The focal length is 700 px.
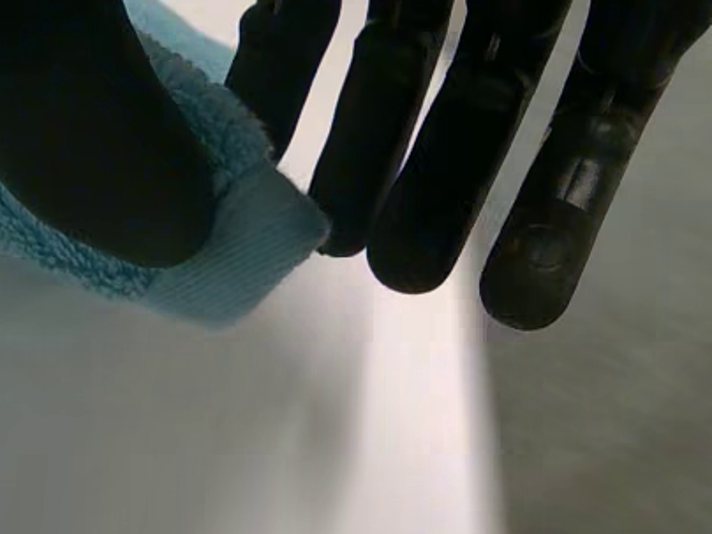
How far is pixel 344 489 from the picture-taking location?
0.186 meters

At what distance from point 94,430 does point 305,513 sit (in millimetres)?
58

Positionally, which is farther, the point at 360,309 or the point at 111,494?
the point at 360,309

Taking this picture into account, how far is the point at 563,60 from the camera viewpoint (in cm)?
64.8

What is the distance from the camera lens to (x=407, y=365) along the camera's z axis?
0.806 ft

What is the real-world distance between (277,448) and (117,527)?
0.171 ft

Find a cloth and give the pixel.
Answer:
(238,244)

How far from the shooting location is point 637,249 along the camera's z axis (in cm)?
74.4

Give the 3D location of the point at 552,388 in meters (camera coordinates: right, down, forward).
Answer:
(0.238, 0.149, 0.855)

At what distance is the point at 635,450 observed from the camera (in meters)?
0.891

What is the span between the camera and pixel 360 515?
184 mm

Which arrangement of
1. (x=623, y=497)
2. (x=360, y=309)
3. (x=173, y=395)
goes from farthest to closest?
1. (x=623, y=497)
2. (x=360, y=309)
3. (x=173, y=395)

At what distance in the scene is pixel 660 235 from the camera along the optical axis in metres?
0.733

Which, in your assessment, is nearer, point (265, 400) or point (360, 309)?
point (265, 400)

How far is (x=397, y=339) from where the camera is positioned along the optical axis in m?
0.251

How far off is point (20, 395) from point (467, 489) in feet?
0.479

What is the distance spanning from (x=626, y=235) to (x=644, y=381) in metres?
0.199

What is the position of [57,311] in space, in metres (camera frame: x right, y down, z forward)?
(-0.069, 0.010, 0.156)
